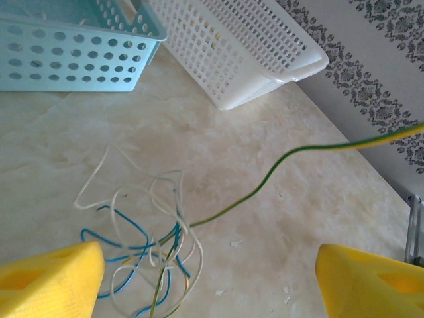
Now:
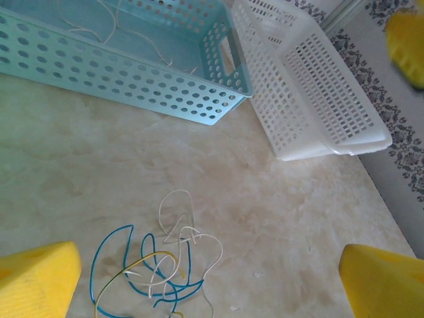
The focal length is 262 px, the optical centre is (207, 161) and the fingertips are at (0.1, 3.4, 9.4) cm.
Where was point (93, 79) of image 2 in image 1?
out of view
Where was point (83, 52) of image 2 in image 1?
out of view
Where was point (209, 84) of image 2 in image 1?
[104, 33]
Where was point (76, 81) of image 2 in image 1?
out of view
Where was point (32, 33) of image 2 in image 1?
out of view
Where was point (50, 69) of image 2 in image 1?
out of view
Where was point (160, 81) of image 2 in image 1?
[33, 44]
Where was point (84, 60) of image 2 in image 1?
out of view
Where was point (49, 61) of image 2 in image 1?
out of view
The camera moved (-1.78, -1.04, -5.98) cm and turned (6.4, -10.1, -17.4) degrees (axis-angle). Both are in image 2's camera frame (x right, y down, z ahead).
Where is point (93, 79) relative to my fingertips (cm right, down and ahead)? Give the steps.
In image 1: out of view, so can't triangulate
Depth ~ 28.0 cm
Right of the camera = (x - centre x) * depth / focal length = (93 - 207) * 28.0 / 262 = -12.2 cm
Down from the camera = (y - centre y) * depth / focal length = (79 - 161) * 28.0 / 262 = -8.8 cm
Offset = (right, down, depth) - fingertips = (-12.2, -8.8, 28.0) - (0.1, 3.4, 9.4) = (-12.3, -12.2, 18.6) cm
Between the fingers? no
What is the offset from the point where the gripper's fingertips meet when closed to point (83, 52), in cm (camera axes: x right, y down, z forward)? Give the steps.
In image 1: out of view, so can't triangulate
Depth ~ 24.6 cm
Right of the camera ~ -11.9 cm
Down from the camera ~ -10.3 cm
Offset = (right, down, depth) - fingertips = (-11.9, -10.3, 24.6) - (0.1, 3.4, 9.4) = (-12.0, -13.7, 15.2) cm
Between the fingers? no
